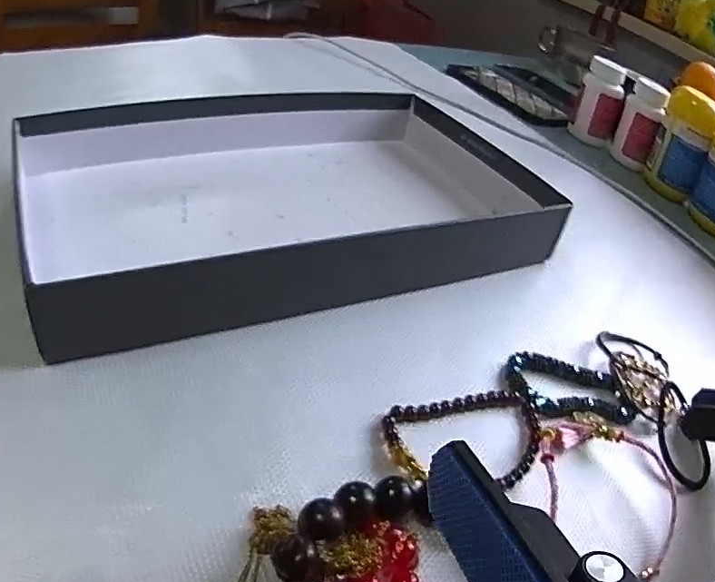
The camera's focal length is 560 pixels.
How far is the spot at pixel (x=527, y=546) from where the picture was taken in cm? Answer: 8.0 cm
Determine the distance from the spot at pixel (x=129, y=96) to the spot at pixel (x=57, y=475). Measure in cm. Answer: 36.2 cm
Find an open dark box and give the pixel. Answer: (x=284, y=300)
